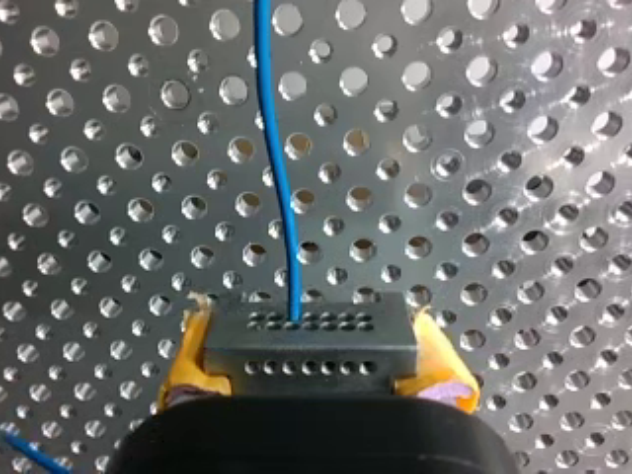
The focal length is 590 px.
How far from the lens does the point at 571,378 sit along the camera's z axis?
23.8 centimetres

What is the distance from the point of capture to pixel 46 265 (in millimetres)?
229

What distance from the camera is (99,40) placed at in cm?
19.5

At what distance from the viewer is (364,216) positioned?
8.38 inches

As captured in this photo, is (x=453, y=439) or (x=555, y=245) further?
(x=555, y=245)

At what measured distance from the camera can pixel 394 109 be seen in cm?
20.0

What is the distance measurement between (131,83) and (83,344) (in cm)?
10.9

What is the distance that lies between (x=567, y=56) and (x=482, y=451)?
151 millimetres

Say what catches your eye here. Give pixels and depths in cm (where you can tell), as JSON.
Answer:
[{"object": "blue cable", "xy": [277, 178]}, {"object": "black connector", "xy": [311, 330], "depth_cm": 11.7}]

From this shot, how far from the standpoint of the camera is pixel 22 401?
0.25 metres

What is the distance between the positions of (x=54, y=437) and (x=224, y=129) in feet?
0.53

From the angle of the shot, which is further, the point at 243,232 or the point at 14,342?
the point at 14,342

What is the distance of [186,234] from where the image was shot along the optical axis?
0.718 feet

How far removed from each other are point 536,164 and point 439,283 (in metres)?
0.05

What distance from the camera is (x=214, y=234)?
0.716 feet

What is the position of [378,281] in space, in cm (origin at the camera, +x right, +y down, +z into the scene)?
(2.3, 1.7, 22.2)

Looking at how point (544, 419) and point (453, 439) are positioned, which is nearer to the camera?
point (453, 439)

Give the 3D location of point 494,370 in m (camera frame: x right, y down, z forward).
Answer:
(0.070, 0.052, 0.235)
